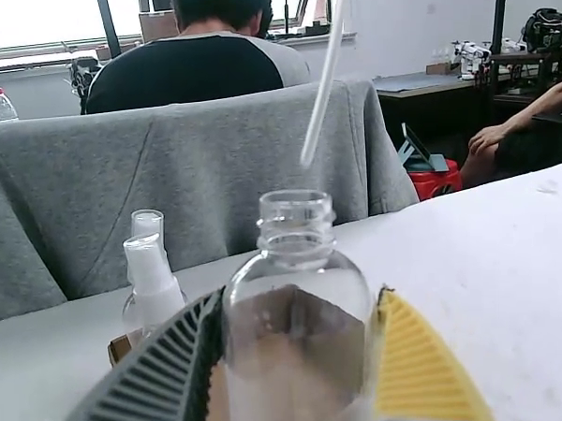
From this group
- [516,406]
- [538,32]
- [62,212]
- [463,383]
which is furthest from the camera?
[538,32]

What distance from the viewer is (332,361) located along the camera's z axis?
0.11m

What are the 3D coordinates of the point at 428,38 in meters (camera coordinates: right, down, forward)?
(0.964, -1.123, 2.801)

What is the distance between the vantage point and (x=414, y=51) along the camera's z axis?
2810mm

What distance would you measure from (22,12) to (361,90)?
7.957 ft

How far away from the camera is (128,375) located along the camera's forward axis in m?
0.09

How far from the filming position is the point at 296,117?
1.595 feet

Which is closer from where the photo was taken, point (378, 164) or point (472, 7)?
point (378, 164)

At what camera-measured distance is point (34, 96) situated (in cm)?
233.3

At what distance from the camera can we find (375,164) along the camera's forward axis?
541 millimetres

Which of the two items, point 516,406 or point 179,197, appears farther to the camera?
point 179,197

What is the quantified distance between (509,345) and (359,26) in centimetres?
269.1

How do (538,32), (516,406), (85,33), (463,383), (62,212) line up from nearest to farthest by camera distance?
(463,383), (516,406), (62,212), (538,32), (85,33)

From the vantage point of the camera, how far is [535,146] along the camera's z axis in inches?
52.02

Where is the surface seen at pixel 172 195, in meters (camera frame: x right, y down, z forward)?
(-0.120, -0.017, 0.467)

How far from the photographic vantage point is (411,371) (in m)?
0.09

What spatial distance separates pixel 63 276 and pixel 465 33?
3063 millimetres

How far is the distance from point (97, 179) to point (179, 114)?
10.9 cm

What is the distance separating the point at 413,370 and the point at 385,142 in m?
0.47

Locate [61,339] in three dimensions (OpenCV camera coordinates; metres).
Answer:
(-0.216, 0.127, 0.413)

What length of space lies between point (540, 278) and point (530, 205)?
17.4 cm

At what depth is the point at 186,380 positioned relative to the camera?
0.09 metres
